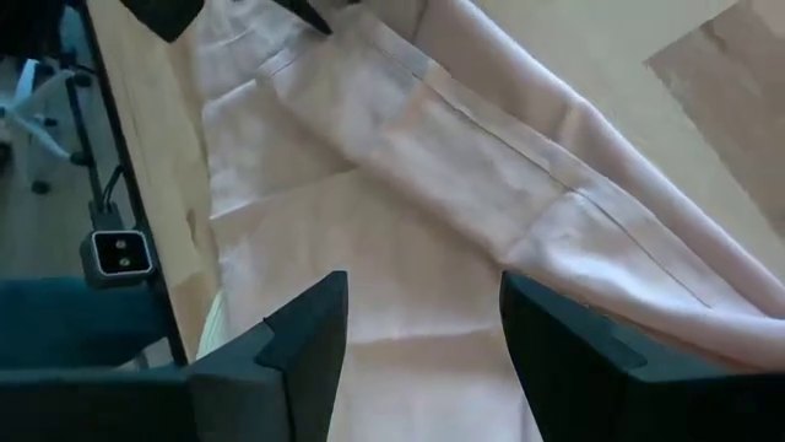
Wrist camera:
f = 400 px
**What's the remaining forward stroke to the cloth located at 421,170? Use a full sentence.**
In the pointing direction, the distance still to close between the jaws and the cloth located at 421,170 is 15.3 centimeters.

